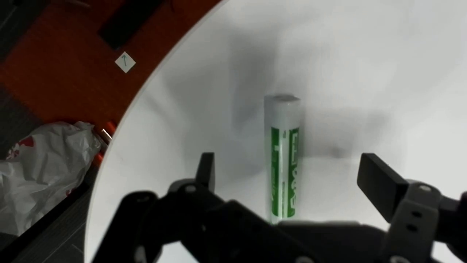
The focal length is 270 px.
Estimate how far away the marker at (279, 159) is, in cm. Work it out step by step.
Physical size: about 2.1 cm
Edges: (266, 159), (298, 159)
Size in the image = 298 - 266 = 32 px
Distance from the camera = focal length * physical size / size in the image = 270 * 2.1 / 32 = 17.7 cm
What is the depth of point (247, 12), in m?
0.159
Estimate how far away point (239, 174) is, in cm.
19.3
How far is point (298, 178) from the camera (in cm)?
19.4
